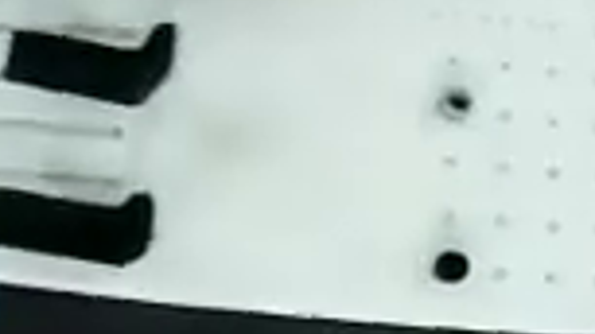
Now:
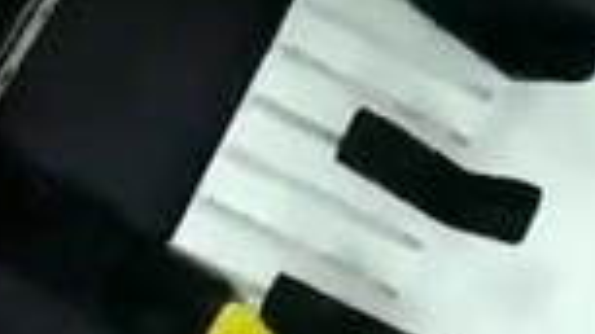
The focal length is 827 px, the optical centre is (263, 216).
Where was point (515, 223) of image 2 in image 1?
[162, 64]
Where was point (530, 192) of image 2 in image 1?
[166, 31]
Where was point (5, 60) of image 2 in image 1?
out of view
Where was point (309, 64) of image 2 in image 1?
out of view
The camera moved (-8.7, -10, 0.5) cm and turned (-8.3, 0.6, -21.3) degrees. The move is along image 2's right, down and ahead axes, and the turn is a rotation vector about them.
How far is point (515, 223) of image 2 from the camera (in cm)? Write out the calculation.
Same point in image 1: (162, 64)
Lens distortion: too large to triangulate
Depth ≈ 25.1 cm
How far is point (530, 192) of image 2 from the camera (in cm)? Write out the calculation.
Same point in image 1: (166, 31)
Lens distortion: too large to triangulate
Depth ≈ 25.0 cm
